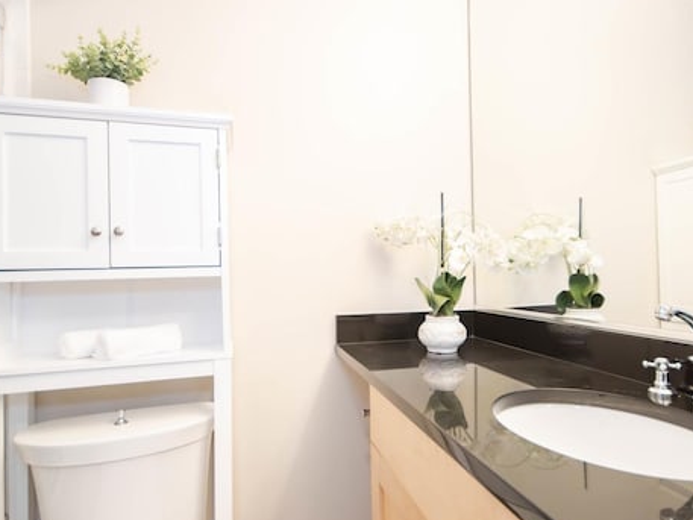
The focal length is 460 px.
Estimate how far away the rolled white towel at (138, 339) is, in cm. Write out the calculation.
Edges: (96, 347), (182, 338)
True size ≈ 22.9 cm
Size in pixels = √((182 - 96)² + (347 - 338)²) = 86 px
Distance from the camera = focal length · true size / size in pixels = 460 · 22.9 / 86 = 122.5 cm
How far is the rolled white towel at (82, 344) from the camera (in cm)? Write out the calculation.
Edges: (58, 344), (99, 344)
True size ≈ 10.6 cm
Size in pixels = 99 - 58 = 41 px
Distance from the camera = focal length · true size / size in pixels = 460 · 10.6 / 41 = 118.9 cm
